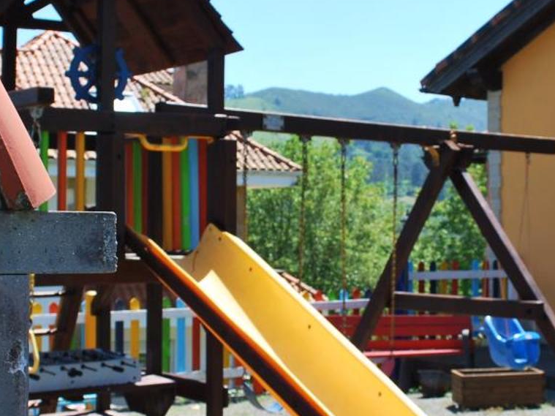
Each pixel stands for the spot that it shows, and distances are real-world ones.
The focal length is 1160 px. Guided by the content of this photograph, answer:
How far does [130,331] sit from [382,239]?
51314mm

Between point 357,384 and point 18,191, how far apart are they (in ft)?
13.6

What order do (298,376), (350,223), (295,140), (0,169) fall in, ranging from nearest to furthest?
(0,169), (298,376), (295,140), (350,223)

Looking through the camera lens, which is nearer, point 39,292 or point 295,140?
point 39,292

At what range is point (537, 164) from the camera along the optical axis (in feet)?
50.1

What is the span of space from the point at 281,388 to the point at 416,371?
22.3 ft

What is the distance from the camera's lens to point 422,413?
6.06 m

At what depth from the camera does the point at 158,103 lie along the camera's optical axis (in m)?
6.91

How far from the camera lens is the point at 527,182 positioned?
1514 centimetres

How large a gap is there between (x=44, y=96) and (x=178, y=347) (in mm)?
5897

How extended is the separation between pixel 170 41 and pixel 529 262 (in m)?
9.06

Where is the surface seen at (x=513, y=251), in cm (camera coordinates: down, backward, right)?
(32, -857, 175)

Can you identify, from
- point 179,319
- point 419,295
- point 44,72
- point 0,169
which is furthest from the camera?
point 44,72

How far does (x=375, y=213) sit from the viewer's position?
64.3 meters

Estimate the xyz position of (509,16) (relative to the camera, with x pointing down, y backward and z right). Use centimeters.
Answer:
(-252, -1508, 304)

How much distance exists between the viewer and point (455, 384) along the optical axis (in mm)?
10991

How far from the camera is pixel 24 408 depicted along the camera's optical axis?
2.62m

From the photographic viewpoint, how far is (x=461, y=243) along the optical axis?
2065 inches

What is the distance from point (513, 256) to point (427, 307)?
0.83 metres

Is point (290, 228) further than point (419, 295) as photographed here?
Yes

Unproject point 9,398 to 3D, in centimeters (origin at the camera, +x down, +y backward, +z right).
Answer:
(41, -258, -59)

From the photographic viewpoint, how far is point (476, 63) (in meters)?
15.6
